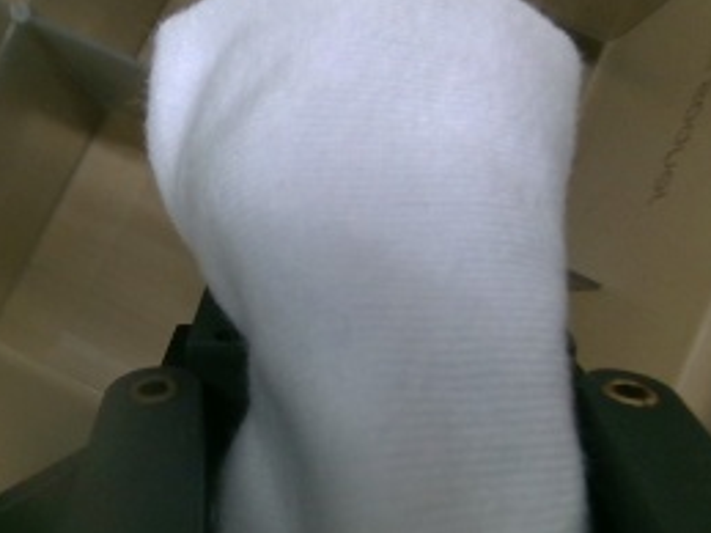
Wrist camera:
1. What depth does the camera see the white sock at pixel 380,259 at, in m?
0.064 metres.
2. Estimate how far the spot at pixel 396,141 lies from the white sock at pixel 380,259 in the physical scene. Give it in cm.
1.3 centimetres.
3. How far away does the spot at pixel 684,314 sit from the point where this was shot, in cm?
8.2 centimetres.
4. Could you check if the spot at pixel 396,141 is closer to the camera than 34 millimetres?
No.
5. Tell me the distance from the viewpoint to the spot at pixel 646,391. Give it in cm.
7.6 centimetres.
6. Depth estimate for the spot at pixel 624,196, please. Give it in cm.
11.6 centimetres.
